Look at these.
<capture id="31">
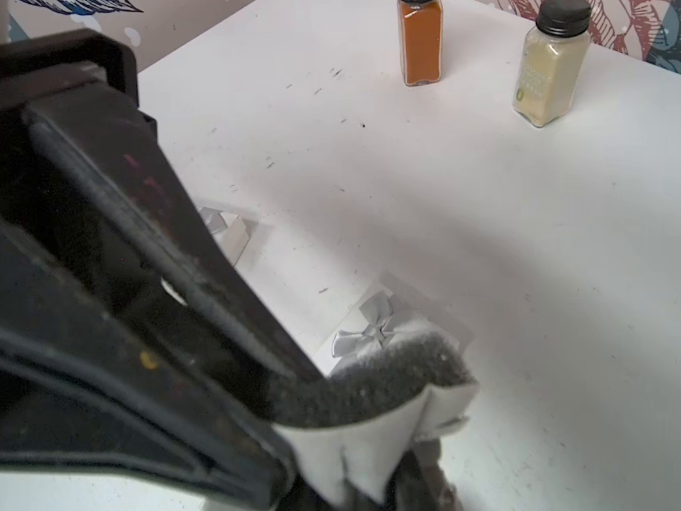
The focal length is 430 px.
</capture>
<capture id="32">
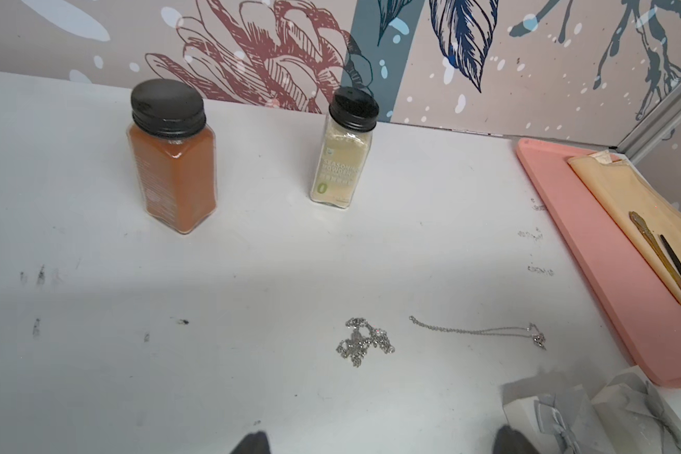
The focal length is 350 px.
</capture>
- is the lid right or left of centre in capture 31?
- right
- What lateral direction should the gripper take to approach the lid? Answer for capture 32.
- left
